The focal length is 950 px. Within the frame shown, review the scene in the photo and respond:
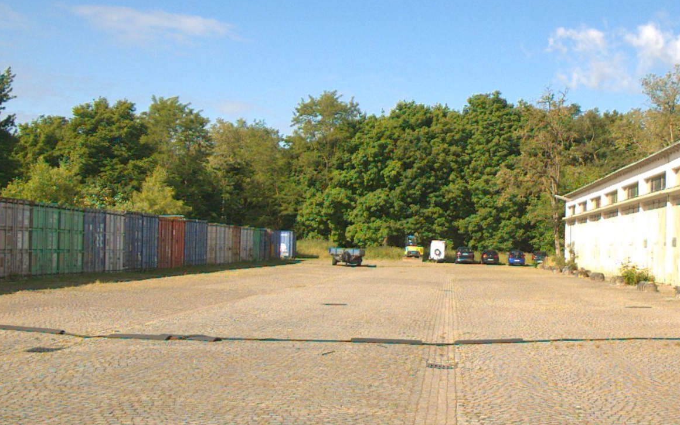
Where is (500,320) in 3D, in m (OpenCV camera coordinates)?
(3.50, 2.26, 20.43)

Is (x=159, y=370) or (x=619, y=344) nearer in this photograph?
(x=159, y=370)

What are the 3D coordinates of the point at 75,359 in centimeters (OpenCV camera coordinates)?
(-356, 189, 1302)

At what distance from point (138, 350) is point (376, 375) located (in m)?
4.19

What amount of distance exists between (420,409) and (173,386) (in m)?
2.82

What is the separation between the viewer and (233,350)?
46.2 feet

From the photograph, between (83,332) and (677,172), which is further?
(677,172)

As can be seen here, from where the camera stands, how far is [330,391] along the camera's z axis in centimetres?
1028

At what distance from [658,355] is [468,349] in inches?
120

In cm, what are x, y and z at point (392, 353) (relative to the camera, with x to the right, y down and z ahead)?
(80, 207, 1445)

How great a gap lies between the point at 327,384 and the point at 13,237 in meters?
23.1

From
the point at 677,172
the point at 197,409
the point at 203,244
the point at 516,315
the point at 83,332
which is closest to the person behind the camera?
the point at 197,409

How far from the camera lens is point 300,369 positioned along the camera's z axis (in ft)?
40.2

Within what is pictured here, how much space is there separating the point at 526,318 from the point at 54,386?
13.0m

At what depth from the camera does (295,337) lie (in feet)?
53.3

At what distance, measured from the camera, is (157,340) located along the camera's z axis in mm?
15569

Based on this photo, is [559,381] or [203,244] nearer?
[559,381]

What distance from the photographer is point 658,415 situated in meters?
8.65

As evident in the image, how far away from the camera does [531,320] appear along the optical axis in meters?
20.1

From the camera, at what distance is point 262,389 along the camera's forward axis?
10.3 metres

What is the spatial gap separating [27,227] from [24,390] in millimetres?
23448

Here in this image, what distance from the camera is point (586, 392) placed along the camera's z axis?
33.8 feet

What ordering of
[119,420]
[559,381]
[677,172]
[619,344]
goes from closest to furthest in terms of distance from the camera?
1. [119,420]
2. [559,381]
3. [619,344]
4. [677,172]
